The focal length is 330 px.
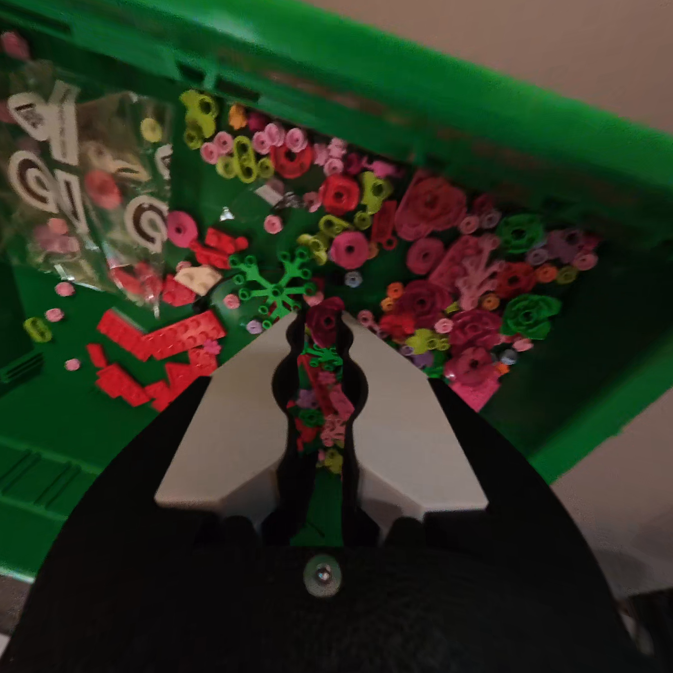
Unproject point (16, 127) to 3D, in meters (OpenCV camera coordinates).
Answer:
(-0.125, -0.081, 0.125)

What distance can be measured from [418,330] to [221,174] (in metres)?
0.106

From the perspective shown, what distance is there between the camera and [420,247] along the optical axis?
140 millimetres

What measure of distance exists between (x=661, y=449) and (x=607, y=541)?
0.093 metres

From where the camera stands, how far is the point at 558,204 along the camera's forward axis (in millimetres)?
72

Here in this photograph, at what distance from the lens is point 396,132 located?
0.062 metres

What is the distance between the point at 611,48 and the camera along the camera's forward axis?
11.0 cm

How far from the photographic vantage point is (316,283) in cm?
15.4

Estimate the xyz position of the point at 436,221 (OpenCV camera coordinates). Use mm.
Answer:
(39, -45, 134)

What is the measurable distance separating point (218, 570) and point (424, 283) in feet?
0.414

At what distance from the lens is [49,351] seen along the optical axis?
203 millimetres

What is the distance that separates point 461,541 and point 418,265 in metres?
0.110

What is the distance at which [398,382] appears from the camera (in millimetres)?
94

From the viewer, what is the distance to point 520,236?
134mm

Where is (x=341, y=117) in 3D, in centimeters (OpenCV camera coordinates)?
(0.1, -4.4, 6.9)

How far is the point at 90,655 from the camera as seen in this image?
0.127 ft

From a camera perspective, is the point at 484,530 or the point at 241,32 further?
the point at 484,530

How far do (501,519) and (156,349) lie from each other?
0.185 meters

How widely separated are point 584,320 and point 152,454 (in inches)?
6.10
